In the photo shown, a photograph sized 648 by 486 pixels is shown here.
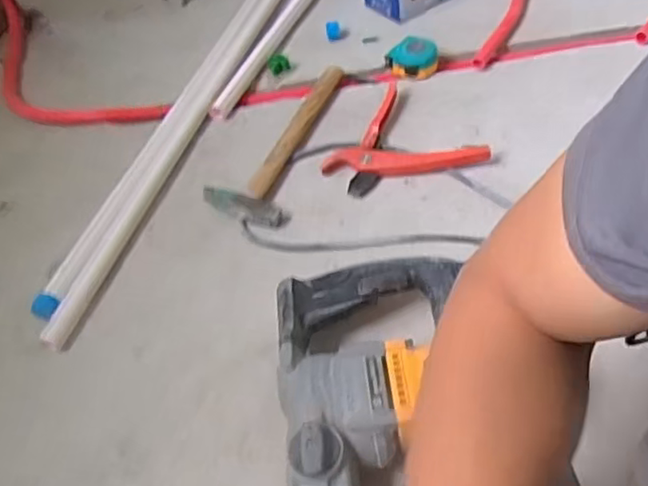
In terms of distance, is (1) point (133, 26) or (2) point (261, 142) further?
(1) point (133, 26)

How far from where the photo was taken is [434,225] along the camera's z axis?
756 mm

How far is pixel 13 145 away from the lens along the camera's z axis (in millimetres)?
961

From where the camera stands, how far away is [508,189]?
775 mm

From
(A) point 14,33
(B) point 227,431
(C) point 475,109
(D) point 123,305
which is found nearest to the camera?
(B) point 227,431

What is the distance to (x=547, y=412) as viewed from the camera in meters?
0.306

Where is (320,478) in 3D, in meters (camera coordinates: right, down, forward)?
(-0.003, 0.188, 0.508)

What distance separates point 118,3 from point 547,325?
114.4 cm

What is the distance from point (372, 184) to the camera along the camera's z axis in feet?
2.685

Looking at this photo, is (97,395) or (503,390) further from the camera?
(97,395)

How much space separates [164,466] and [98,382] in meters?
0.123

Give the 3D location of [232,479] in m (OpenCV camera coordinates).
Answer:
(-0.085, 0.220, 0.597)

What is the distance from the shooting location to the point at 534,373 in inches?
12.26

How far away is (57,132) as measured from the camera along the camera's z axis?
969mm

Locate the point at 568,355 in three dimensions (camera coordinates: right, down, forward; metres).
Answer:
(0.123, 0.056, 0.313)

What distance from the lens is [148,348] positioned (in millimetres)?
709

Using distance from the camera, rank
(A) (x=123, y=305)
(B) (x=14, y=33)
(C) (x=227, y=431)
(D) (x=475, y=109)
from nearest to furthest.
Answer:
1. (C) (x=227, y=431)
2. (A) (x=123, y=305)
3. (D) (x=475, y=109)
4. (B) (x=14, y=33)

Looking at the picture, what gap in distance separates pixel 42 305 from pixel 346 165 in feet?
1.314

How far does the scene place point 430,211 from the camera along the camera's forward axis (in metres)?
0.779

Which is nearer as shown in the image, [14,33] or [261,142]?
[261,142]

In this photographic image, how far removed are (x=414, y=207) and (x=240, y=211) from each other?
0.709 ft

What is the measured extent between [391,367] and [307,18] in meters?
0.733

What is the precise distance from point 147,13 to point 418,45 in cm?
53.8
